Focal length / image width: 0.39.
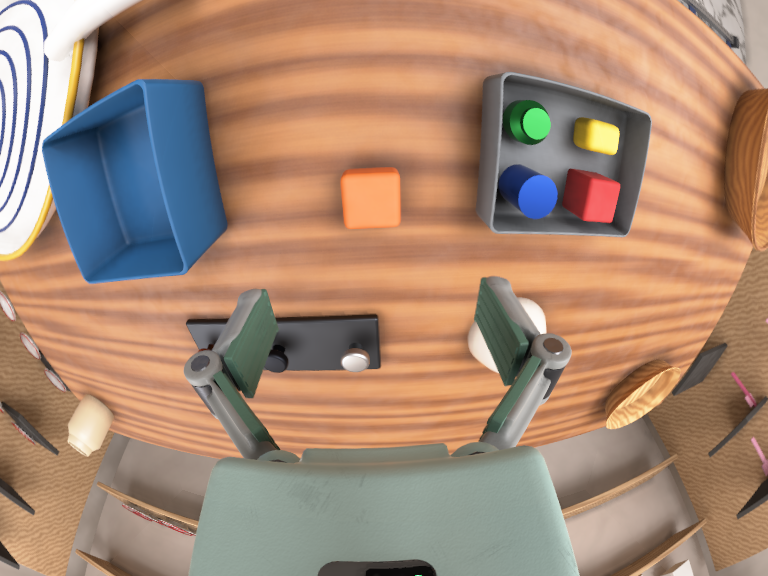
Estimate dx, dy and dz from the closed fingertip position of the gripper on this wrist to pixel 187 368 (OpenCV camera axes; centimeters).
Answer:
(-6.4, 2.1, -5.0)

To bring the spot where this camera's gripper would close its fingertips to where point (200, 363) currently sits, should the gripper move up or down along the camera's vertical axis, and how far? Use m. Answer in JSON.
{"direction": "down", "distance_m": 0.019}

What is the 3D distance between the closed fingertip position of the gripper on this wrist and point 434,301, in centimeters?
21.6

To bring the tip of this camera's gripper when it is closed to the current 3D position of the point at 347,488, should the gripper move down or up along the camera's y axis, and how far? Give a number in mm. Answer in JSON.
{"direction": "down", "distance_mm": 29}

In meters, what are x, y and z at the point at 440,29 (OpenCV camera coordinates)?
(0.048, -0.220, 0.184)

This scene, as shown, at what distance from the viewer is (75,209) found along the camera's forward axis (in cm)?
18.0

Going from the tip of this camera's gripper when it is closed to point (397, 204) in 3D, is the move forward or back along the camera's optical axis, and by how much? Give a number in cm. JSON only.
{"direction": "forward", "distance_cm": 10.9}

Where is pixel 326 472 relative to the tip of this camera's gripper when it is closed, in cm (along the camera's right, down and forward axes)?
(-0.7, 2.8, -8.7)

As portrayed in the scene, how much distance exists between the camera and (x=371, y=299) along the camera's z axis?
1.106ft

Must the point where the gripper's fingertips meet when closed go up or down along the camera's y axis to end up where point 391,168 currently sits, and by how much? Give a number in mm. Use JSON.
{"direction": "up", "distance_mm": 111}

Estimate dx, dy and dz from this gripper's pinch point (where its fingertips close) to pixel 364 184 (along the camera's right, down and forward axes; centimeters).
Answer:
(-1.1, -9.2, 9.7)

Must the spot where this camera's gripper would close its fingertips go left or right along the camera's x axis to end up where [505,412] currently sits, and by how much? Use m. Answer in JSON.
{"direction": "right", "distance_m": 0.038}

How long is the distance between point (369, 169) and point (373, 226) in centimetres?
5.0

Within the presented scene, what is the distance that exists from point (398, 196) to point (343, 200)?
46mm

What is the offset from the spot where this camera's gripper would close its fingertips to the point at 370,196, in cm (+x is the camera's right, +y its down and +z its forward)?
(-0.7, -8.3, 10.3)

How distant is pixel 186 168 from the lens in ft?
0.629

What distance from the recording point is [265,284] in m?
0.320

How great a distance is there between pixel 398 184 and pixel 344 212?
0.052 metres

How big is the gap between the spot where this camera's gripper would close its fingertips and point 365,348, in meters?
0.238

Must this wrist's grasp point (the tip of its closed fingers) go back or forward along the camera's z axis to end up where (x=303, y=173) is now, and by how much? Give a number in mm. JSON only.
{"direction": "forward", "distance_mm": 119}
